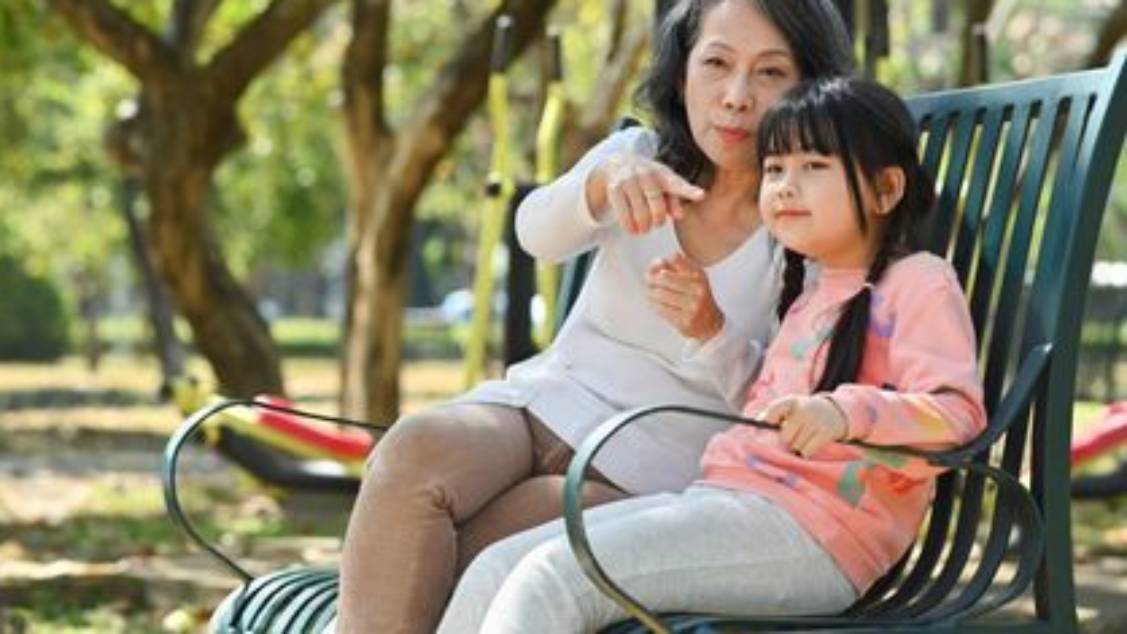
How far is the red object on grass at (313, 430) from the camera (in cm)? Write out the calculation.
Edges: (258, 411), (370, 451)
Physical size ≈ 35.6 cm
Size in the image = √((370 - 258)² + (451 - 411)²) = 119 px
Focal length ≈ 5160 px
Distance from the camera = focal length · physical size / size in the image = 5160 · 35.6 / 119 = 1543.7 cm
